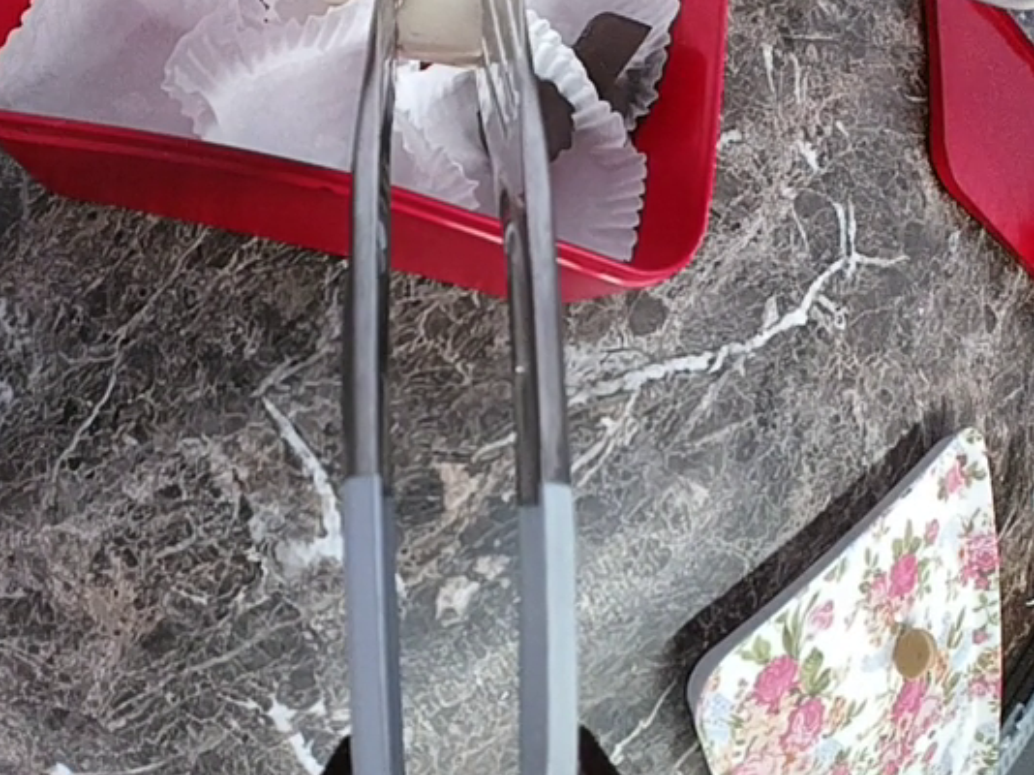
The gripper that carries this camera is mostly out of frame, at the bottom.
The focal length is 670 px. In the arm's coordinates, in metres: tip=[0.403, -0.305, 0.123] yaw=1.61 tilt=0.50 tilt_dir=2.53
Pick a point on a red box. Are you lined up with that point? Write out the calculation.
Red box: at (194, 181)
Where the gripper would land: (354, 581)
Offset right in the image ≈ -0.041 m
Offset up in the image ≈ 0.105 m
Image right, in the arm's axes = (cos(yaw), sin(yaw)) = (cos(1.61), sin(1.61)) = (-0.039, 0.999)
Image up, in the arm's axes = (-sin(yaw), cos(yaw)) = (-0.999, -0.039)
Move = offset right * image right + offset up * image up = -0.041 * (-0.039, 0.999) + 0.105 * (-0.999, -0.039) = (-0.103, -0.045) m
Target = tip + move = (0.403, -0.305) + (-0.103, -0.045) = (0.300, -0.350) m
Length of the move = sqrt((-0.103)^2 + (-0.045)^2) = 0.112 m
Lined up (within 0.02 m)? 0.112 >= 0.02, so no
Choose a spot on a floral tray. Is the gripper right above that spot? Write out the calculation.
Floral tray: at (810, 723)
Where the gripper would land: (354, 581)
Offset right in the image ≈ 0.200 m
Offset up in the image ≈ -0.101 m
Image right, in the arm's axes = (cos(yaw), sin(yaw)) = (cos(1.61), sin(1.61)) = (-0.039, 0.999)
Image up, in the arm's axes = (-sin(yaw), cos(yaw)) = (-0.999, -0.039)
Move = offset right * image right + offset up * image up = 0.200 * (-0.039, 0.999) + (-0.101) * (-0.999, -0.039) = (0.093, 0.204) m
Target = tip + move = (0.403, -0.305) + (0.093, 0.204) = (0.496, -0.101) m
Length of the move = sqrt(0.093^2 + 0.204^2) = 0.224 m
Lined up (within 0.02 m)? 0.224 >= 0.02, so no
